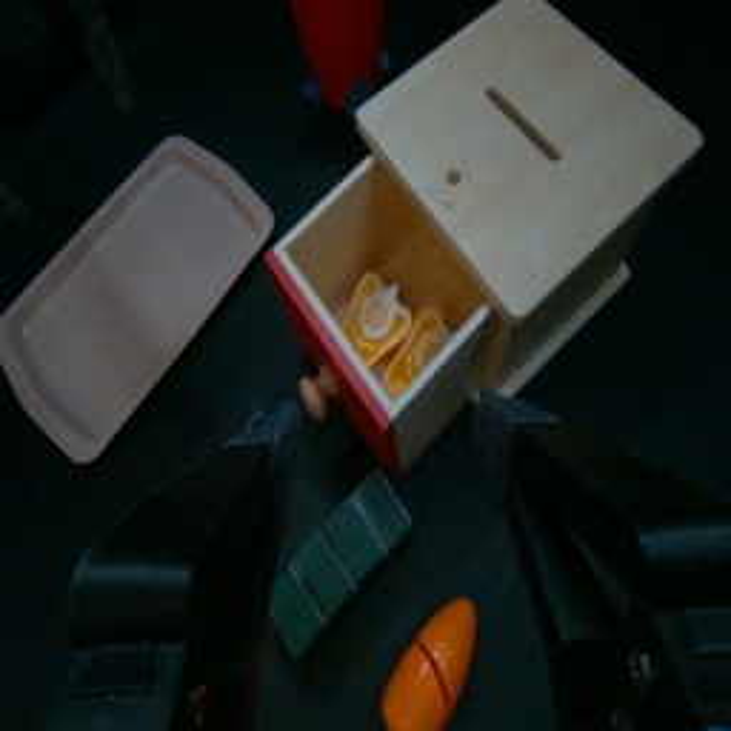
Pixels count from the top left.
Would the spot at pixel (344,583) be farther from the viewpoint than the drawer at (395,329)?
No.
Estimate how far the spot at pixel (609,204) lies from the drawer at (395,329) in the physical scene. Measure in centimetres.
Around 13.9 centimetres.
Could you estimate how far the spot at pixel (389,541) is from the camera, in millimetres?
Around 261 millimetres.
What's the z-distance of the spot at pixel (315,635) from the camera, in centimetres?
Around 24.8 centimetres.
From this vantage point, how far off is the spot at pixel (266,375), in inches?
Around 13.5 inches.
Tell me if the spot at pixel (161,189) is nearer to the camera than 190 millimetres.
No.
